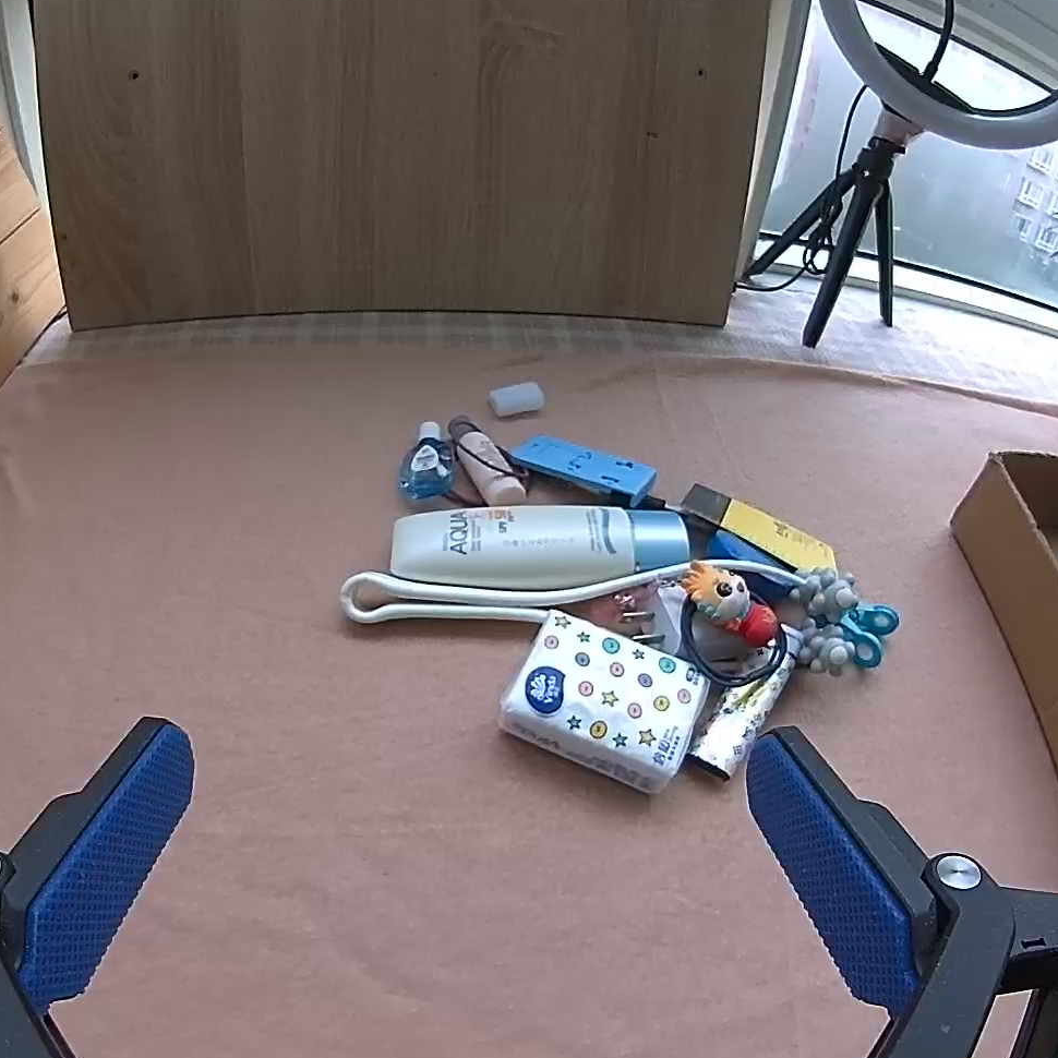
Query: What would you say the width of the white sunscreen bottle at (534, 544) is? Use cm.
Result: 4.2 cm.
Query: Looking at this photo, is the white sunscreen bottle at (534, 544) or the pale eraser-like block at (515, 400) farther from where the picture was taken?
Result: The pale eraser-like block.
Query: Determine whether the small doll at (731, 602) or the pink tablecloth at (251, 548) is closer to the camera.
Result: The small doll.
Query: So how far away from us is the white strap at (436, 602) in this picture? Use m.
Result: 0.304 m.
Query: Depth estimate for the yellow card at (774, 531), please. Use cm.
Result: 34.4 cm.
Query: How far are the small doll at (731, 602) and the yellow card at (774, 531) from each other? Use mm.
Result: 98 mm.
